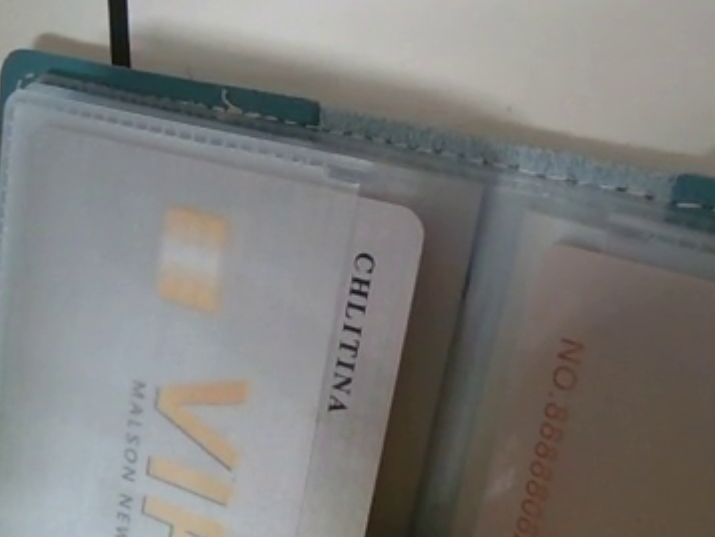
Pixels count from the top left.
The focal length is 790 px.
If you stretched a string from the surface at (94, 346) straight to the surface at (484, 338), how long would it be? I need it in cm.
A straight line from the surface at (94, 346) to the surface at (484, 338) would be 4.8 cm long.
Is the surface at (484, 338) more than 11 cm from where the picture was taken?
No
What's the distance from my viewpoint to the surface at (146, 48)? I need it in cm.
The surface at (146, 48) appears at a camera distance of 11.6 cm.
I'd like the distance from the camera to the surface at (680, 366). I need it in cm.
The surface at (680, 366) sits 7.1 cm from the camera.
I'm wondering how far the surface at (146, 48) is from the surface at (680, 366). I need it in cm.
From the surface at (680, 366) to the surface at (146, 48) it is 8.5 cm.
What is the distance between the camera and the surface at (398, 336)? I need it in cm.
The surface at (398, 336) is at a depth of 8.1 cm.
